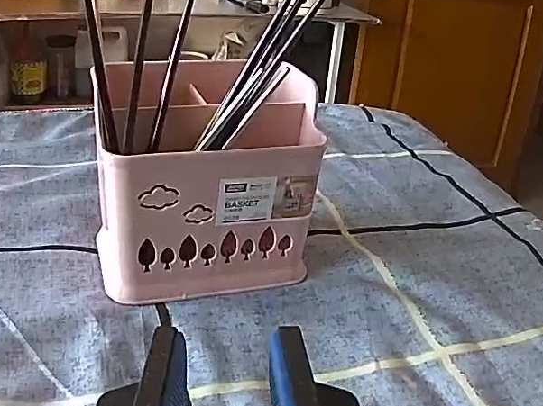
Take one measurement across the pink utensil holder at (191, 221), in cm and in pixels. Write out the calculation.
Real size ≈ 17.2 cm
Edge pixels: (210, 61), (213, 295)
Apparent size = √((213 − 210)² + (295 − 61)²) = 234 px
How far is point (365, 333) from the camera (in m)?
0.356
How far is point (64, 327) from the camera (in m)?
0.335
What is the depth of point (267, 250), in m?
0.391
